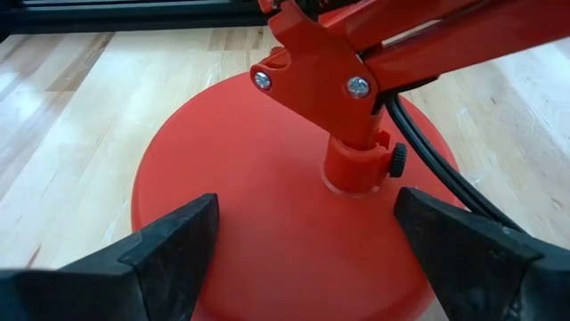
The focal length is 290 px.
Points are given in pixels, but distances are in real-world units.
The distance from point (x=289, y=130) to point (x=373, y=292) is 7.9cm.
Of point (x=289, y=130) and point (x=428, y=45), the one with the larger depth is point (x=289, y=130).
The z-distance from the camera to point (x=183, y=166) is 12.9cm.
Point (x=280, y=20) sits 7.7cm from the camera.
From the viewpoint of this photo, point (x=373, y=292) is 9.5cm away.
